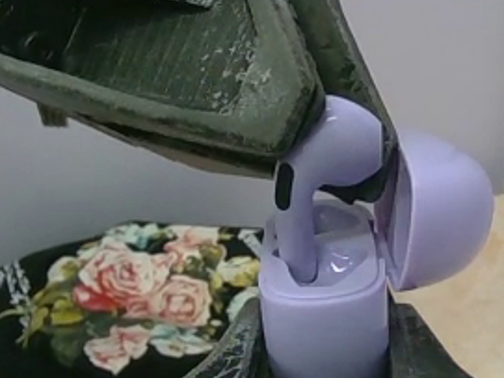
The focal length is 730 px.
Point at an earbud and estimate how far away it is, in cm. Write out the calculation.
Location: (339, 155)
Endpoints: (279, 252), (363, 109)
Span in the image = √((363 − 279)² + (252 − 109)²) = 166 px
Physical span ≈ 2.6 cm
Distance = focal length × physical span ÷ span in the image = 730 × 2.6 ÷ 166 = 11.4 cm
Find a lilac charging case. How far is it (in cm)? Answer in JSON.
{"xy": [426, 231], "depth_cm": 11.0}
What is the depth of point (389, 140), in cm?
12.0
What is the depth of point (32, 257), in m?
0.673
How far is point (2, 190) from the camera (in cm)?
69.3
